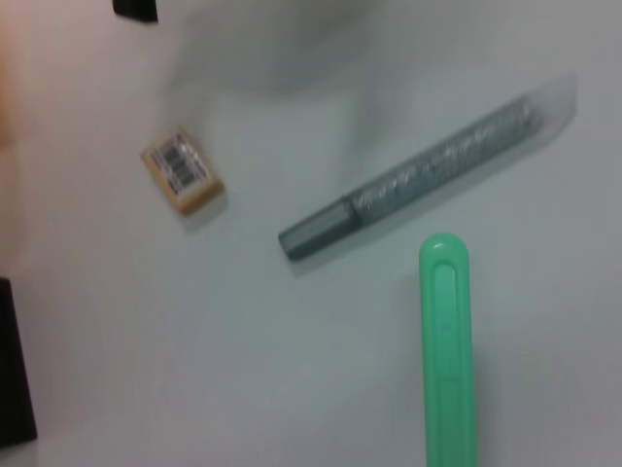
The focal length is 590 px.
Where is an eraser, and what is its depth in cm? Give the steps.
Location: (176, 161)
Edge pixels: (162, 140), (204, 204)
Size in pixels = √((204 − 162)² + (204 − 140)²) = 77 px
Actual size ≈ 3.3 cm
Depth = focal length × actual size ÷ size in pixels = 590 × 3.3 ÷ 77 = 25.3 cm
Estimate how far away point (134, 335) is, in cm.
25.6
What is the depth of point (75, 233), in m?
0.27
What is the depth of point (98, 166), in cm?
27.6
